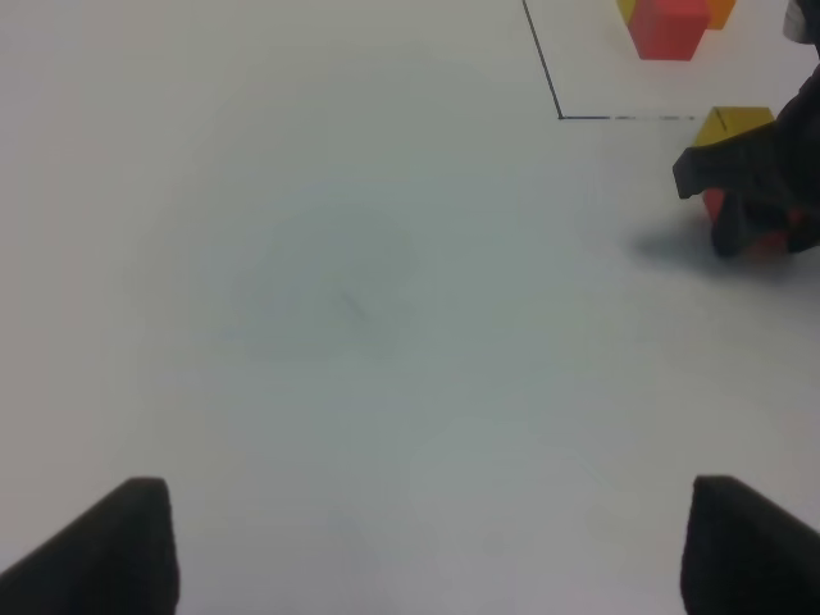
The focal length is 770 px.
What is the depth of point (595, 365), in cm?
41.4
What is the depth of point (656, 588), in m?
0.351
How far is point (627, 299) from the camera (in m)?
0.442
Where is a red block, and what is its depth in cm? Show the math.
Pixel: (668, 28)
Opposite edges: (631, 30), (705, 30)
Apparent span = 705 − 631 = 74 px
Actual span ≈ 5.2 cm
Distance = focal length × actual span ÷ apparent span = 770 × 5.2 ÷ 74 = 54.1 cm
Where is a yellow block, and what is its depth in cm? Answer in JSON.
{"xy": [727, 122], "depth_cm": 47.6}
